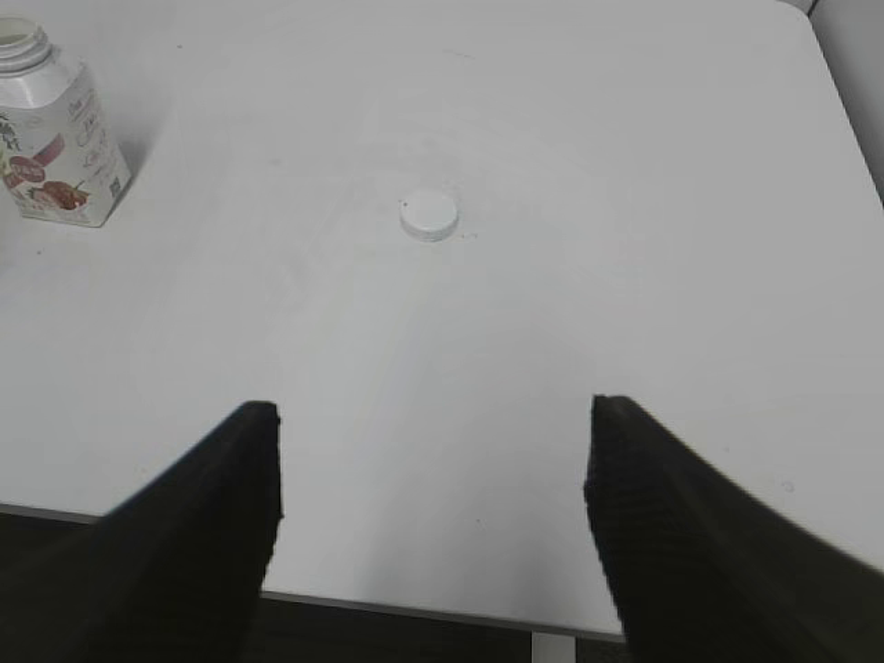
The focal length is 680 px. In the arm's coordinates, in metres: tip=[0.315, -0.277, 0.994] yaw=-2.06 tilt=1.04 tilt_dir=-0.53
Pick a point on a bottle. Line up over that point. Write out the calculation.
Bottle: pixel (62, 166)
Spot straight below the gripper: (399, 648)
Error right in the image ≈ -0.201 m
Error up in the image ≈ 0.249 m
Image right, in the arm's axes = (cos(yaw), sin(yaw)) = (cos(-2.06), sin(-2.06)) = (-0.470, -0.883)
Image up, in the arm's axes = (-sin(yaw), cos(yaw)) = (0.883, -0.470)
Move = error right × image right + error up × image up = -0.201 × (-0.470, -0.883) + 0.249 × (0.883, -0.470) = (0.314, 0.060) m
Goal = tip + move = (0.315, -0.277) + (0.314, 0.060) = (0.629, -0.217) m
Distance to move = √(0.314² + 0.060²) = 0.320 m
Lined up to begin with (within 0.02 m)? 0.320 ≥ 0.02, so no
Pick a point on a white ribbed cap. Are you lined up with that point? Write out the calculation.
White ribbed cap: pixel (25, 47)
Spot straight below the gripper: (399, 648)
Error right in the image ≈ -0.203 m
Error up in the image ≈ 0.269 m
Image right, in the arm's axes = (cos(yaw), sin(yaw)) = (cos(-2.06), sin(-2.06)) = (-0.470, -0.883)
Image up, in the arm's axes = (-sin(yaw), cos(yaw)) = (0.883, -0.470)
Move = error right × image right + error up × image up = -0.203 × (-0.470, -0.883) + 0.269 × (0.883, -0.470) = (0.333, 0.053) m
Goal = tip + move = (0.315, -0.277) + (0.333, 0.053) = (0.648, -0.224) m
Distance to move = √(0.333² + 0.053²) = 0.337 m
Lined up (within 0.02 m)? 0.337 ≥ 0.02, so no
